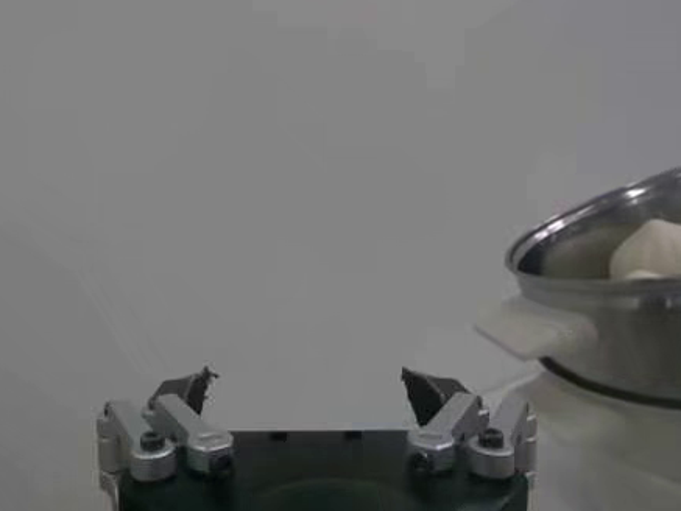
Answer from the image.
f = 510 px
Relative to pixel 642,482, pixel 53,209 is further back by 20.1 cm.
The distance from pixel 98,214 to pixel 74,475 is 32.5 cm.
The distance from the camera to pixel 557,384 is 36.9 cm.
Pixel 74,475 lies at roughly 59.0 cm from the camera.
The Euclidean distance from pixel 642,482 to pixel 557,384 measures 7.3 cm.
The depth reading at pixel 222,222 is 58.0 cm.
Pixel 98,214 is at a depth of 55.3 cm.
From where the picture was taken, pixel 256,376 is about 61.5 cm away.
